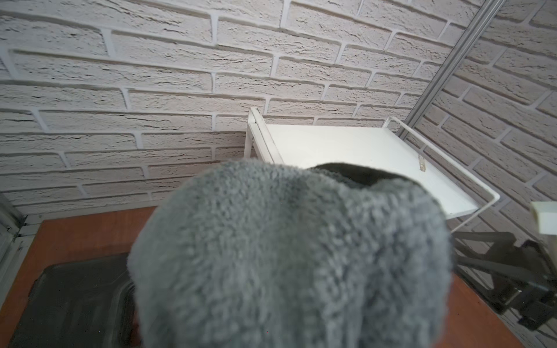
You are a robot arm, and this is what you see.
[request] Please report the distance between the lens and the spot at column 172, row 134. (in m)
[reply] 0.479 m
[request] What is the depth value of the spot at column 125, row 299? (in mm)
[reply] 349 mm
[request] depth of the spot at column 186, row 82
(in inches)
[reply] 16.4 in
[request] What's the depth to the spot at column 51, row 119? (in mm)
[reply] 376 mm
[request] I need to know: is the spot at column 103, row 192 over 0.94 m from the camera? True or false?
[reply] False
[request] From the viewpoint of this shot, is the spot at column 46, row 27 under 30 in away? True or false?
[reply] True
